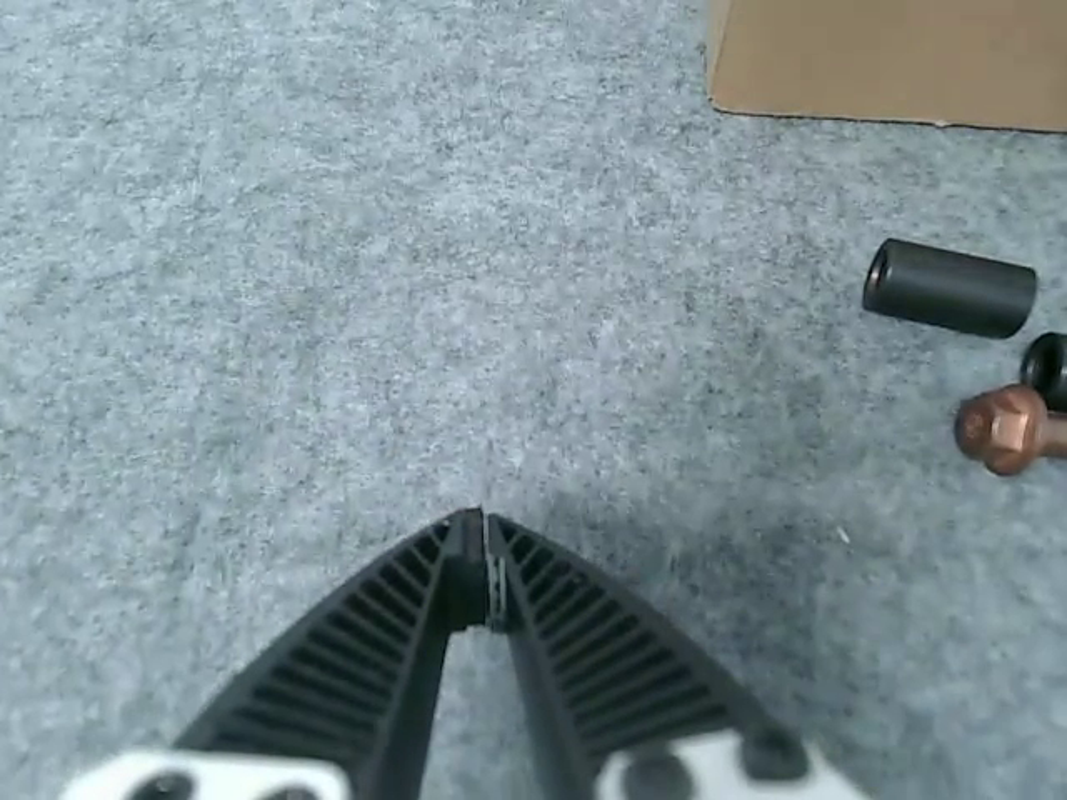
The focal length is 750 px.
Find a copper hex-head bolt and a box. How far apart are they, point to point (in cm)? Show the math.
Copper hex-head bolt: at (1006, 425), depth ~ 16.5 cm
Box: at (942, 62), depth ~ 20.6 cm
Offset across the image ~ 9.8 cm
Depth offset = 20.6 - 16.5 = 4.1 cm
Distance = sqrt(offset across the image**2 + depth offset**2) = sqrt(9.8**2 + 4.1**2) = 10.6 cm
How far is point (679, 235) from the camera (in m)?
0.208
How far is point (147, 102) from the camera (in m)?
0.236
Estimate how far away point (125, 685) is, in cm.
16.0
